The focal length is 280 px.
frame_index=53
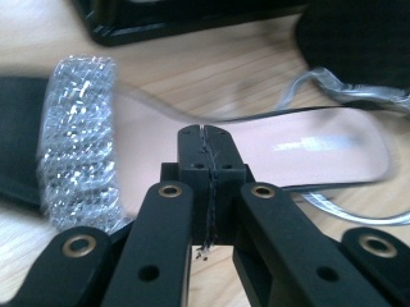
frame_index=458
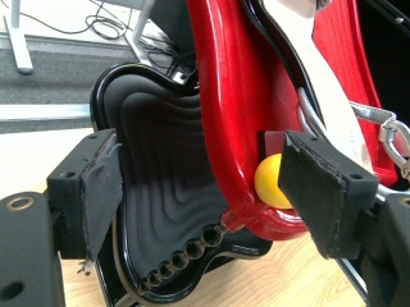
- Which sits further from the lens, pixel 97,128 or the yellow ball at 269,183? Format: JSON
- {"estimate": "pixel 97,128"}
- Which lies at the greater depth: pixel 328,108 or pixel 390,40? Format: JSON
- {"estimate": "pixel 390,40"}
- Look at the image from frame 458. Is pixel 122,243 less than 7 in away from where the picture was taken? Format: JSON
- {"estimate": false}
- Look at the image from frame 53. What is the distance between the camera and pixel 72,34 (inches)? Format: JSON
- {"estimate_in": 7.3}
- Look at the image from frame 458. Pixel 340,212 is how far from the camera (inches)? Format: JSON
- {"estimate_in": 3.0}
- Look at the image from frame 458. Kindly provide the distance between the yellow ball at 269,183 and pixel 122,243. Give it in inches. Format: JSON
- {"estimate_in": 8.6}
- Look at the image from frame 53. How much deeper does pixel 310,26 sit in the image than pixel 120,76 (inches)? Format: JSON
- {"estimate_in": 1.4}
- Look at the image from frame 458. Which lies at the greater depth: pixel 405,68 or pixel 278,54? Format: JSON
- {"estimate": "pixel 405,68"}
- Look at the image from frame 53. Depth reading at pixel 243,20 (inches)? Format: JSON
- {"estimate_in": 10.3}
